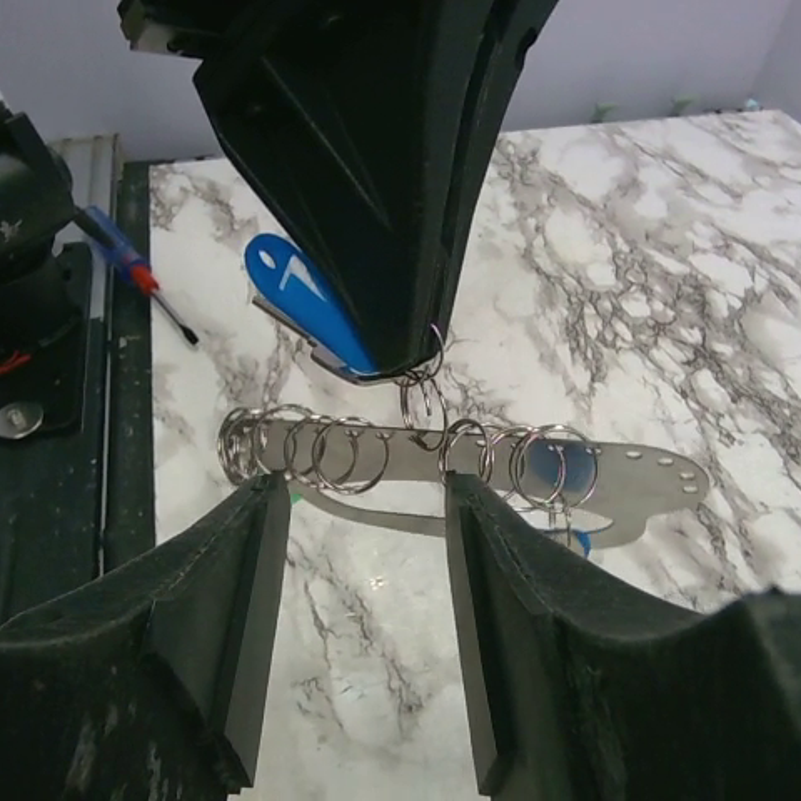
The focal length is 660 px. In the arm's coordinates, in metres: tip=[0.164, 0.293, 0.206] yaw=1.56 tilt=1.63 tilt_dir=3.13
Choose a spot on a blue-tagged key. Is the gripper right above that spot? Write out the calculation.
Blue-tagged key: pixel (286, 276)
Going straight down, the gripper lands at: (354, 748)
Gap right in the picture: about -0.022 m
Gap up in the picture: about 0.047 m
Picture right, in the arm's axes = (cos(yaw), sin(yaw)) = (cos(1.56), sin(1.56)) = (0.011, 1.000)
Picture up, in the arm's axes = (-sin(yaw), cos(yaw)) = (-1.000, 0.011)
Move = gap right * picture right + gap up * picture up = -0.022 * (0.011, 1.000) + 0.047 * (-1.000, 0.011) = (-0.047, -0.021) m
Target = tip + move = (0.164, 0.293) + (-0.047, -0.021) = (0.117, 0.272) m
Length of the move = sqrt((-0.047)^2 + (-0.021)^2) = 0.051 m
Lined up (within 0.02 m)? 0.051 >= 0.02, so no
